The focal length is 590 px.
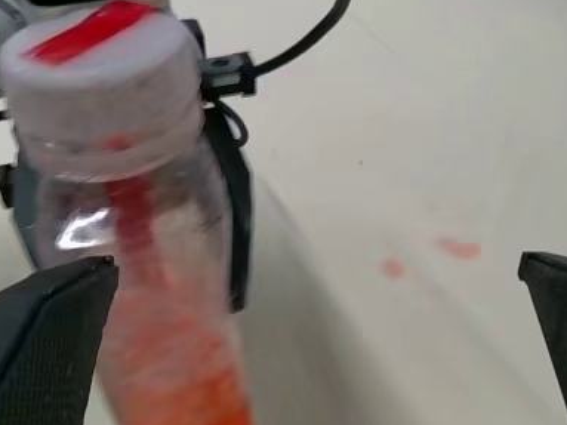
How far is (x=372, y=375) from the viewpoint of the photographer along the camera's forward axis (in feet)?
0.98

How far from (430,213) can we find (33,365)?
0.34 meters

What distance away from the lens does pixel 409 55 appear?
1.720 feet

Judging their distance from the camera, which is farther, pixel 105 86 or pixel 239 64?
pixel 239 64

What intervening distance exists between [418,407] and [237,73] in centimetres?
18.1

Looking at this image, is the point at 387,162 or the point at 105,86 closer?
the point at 105,86

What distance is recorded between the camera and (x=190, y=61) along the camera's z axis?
0.14 m

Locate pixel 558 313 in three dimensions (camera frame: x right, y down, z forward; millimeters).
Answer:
(43, 16, 93)

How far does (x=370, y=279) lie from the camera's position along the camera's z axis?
34.4 cm

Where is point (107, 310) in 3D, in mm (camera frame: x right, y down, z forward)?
(-29, 16, 96)

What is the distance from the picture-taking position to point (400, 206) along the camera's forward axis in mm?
386

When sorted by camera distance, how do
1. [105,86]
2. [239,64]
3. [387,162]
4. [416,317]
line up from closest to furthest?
[105,86]
[239,64]
[416,317]
[387,162]

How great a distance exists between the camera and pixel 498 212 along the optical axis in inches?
14.80

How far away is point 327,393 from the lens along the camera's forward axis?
294 millimetres

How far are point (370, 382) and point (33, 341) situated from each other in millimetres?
250

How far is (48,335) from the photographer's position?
0.07 m

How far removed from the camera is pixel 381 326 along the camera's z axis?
320 mm

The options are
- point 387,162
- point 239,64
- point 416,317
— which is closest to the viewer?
point 239,64

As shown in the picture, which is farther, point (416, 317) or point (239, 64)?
point (416, 317)

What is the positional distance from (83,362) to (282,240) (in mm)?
290

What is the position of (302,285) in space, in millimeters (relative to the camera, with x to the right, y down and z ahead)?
(12, 43, 345)

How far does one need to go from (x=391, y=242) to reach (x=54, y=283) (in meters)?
0.30
